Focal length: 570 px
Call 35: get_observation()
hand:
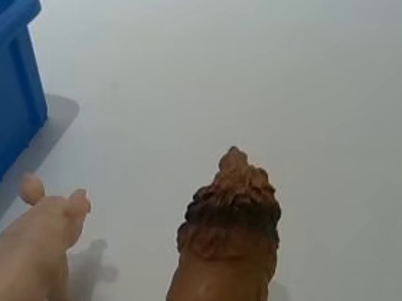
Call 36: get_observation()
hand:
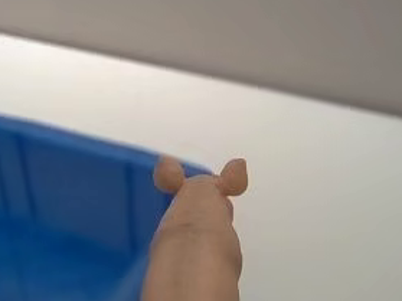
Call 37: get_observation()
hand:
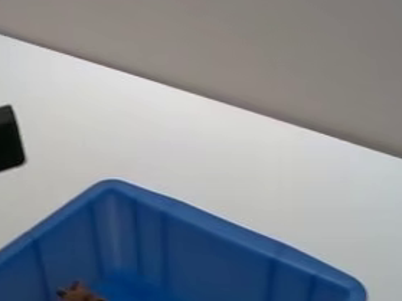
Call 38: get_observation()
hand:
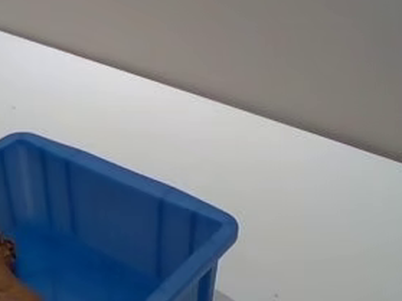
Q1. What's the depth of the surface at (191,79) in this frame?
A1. 24.6 inches

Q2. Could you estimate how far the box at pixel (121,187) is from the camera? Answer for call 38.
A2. 13.9 inches

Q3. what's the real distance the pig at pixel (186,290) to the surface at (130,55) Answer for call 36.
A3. 18.4 inches

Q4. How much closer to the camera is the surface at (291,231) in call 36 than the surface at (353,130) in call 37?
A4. 7.0 inches

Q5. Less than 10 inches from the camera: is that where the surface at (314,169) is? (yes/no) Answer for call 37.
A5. no

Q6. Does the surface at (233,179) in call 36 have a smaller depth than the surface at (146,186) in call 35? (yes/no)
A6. yes

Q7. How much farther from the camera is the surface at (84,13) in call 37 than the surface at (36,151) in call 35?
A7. 14.8 inches

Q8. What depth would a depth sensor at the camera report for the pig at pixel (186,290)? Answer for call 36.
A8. 6.1 inches

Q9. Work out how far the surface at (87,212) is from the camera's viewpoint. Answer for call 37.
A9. 13.6 inches

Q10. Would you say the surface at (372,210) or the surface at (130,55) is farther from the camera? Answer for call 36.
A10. the surface at (130,55)

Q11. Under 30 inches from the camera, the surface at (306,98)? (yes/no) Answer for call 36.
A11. yes

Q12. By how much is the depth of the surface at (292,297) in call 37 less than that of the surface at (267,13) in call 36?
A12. 8.4 inches

